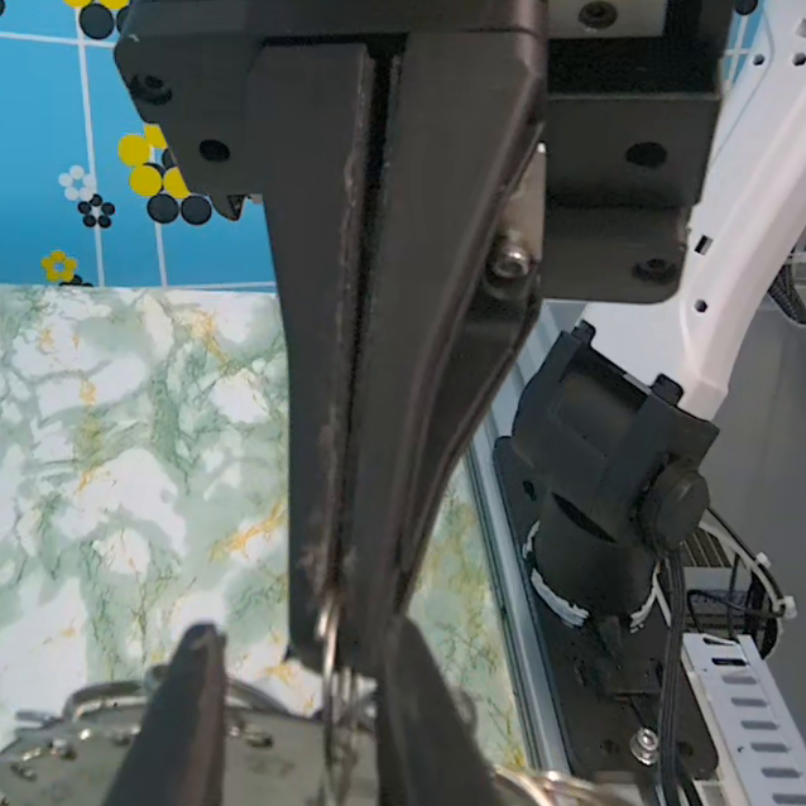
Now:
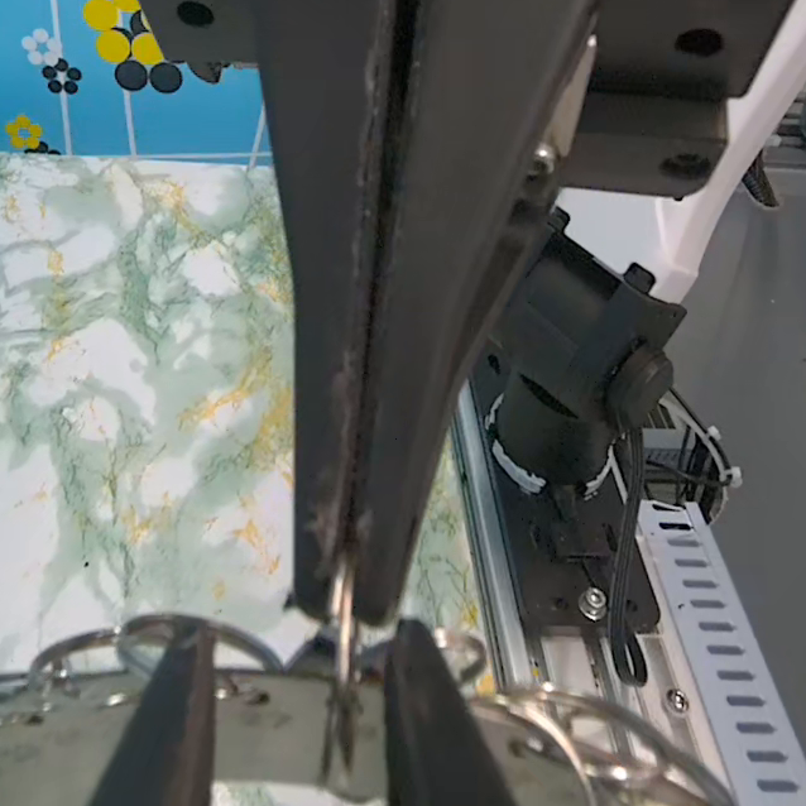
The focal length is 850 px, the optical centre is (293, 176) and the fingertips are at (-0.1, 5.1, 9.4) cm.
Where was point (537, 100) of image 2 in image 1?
[489, 189]
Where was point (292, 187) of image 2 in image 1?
[286, 276]
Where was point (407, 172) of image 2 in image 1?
[381, 251]
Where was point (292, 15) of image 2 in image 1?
[284, 128]
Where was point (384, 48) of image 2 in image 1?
[360, 153]
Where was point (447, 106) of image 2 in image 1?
[413, 196]
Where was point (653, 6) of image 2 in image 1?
[603, 124]
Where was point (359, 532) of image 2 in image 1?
[345, 570]
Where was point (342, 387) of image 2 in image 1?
[329, 438]
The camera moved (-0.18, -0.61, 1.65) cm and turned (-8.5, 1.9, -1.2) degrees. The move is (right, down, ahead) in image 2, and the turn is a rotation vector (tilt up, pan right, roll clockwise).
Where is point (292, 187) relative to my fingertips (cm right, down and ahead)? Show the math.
Match in image 1: (286, 276)
Lens distortion: small, but non-square pixels can throw off triangulation
Depth by eye ~ 10.3 cm
Right of the camera = (x - centre x) * depth / focal length = (292 - 293) * 10.3 / 850 = 0.0 cm
Down from the camera = (y - centre y) * depth / focal length = (187 - 176) * 10.3 / 850 = 0.1 cm
From the fingertips = (right, down, depth) - fingertips = (0.0, 0.1, 10.3) - (-0.1, 5.1, 9.4) = (0.1, -5.0, 0.9) cm
Is that point where the fingertips would close? no
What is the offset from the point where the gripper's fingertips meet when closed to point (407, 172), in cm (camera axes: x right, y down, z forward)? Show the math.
Match in image 1: (381, 251)
Lens distortion: small, but non-square pixels can throw off triangulation
Depth by eye ~ 9.9 cm
Right of the camera = (x - centre x) * depth / focal length = (407 - 293) * 9.9 / 850 = 1.3 cm
Down from the camera = (y - centre y) * depth / focal length = (172 - 176) * 9.9 / 850 = 0.0 cm
From the fingertips = (right, down, depth) - fingertips = (1.3, 0.0, 9.9) - (-0.1, 5.1, 9.4) = (1.4, -5.1, 0.5) cm
Is that point where the fingertips would close? no
